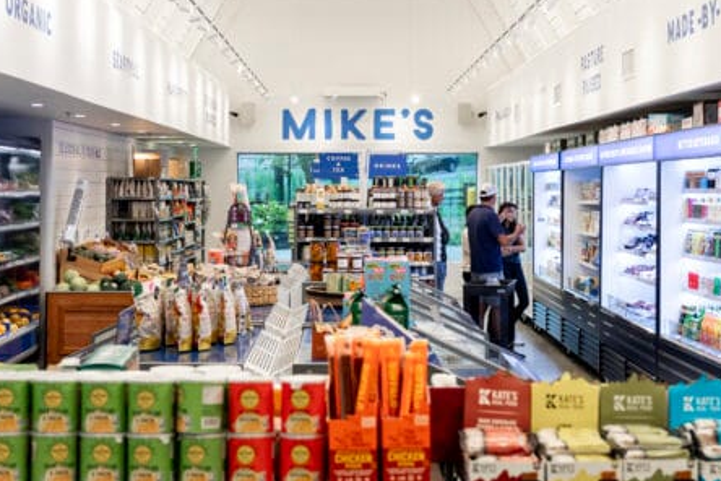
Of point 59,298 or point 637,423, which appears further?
point 59,298

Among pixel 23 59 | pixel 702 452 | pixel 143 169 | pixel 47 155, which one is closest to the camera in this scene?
pixel 702 452

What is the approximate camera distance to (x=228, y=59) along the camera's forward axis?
1884 centimetres

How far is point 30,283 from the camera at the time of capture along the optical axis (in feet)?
38.1

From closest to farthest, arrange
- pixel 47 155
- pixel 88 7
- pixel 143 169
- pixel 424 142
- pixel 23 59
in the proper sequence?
pixel 23 59, pixel 88 7, pixel 47 155, pixel 143 169, pixel 424 142

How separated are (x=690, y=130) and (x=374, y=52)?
12.9 meters

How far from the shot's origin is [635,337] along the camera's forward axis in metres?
9.43

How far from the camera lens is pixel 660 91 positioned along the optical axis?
8.50m

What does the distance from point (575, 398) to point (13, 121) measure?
32.0ft

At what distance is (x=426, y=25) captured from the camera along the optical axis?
2014 cm

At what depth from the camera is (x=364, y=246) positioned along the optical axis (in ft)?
48.2

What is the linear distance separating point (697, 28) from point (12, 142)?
272 inches

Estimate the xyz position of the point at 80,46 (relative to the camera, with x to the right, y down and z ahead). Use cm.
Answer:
(-231, -160, 875)

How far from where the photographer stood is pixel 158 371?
305 cm

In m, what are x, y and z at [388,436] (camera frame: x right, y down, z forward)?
(0.07, 0.49, 2.75)

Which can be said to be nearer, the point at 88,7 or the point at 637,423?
the point at 637,423

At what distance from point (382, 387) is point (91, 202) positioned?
1152 centimetres

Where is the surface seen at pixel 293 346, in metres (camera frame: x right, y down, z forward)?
(-0.38, 0.59, 6.14)

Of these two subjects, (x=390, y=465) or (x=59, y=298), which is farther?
(x=59, y=298)

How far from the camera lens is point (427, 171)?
2069 cm

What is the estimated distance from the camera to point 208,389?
275 cm

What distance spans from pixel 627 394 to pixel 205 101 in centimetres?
1399

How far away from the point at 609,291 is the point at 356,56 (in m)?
10.4
